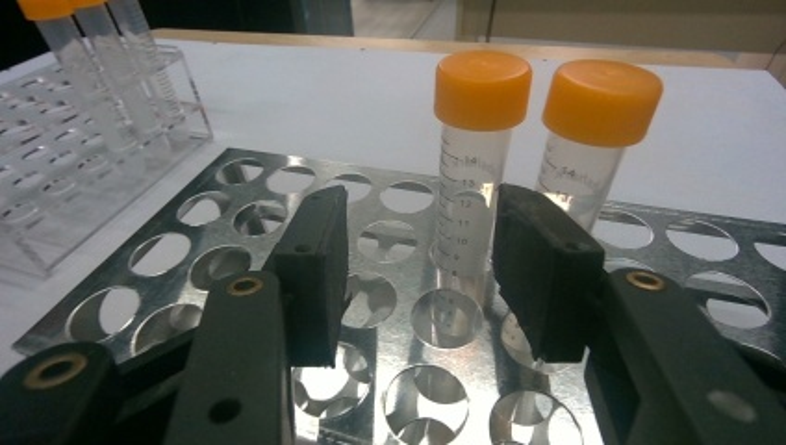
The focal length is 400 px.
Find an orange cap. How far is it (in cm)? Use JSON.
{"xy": [484, 78], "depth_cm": 8.1}
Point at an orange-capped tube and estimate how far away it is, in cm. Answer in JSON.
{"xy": [605, 91], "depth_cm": 7.5}
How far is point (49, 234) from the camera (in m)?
0.23
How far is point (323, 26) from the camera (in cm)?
176.5
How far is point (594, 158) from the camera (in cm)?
8.6
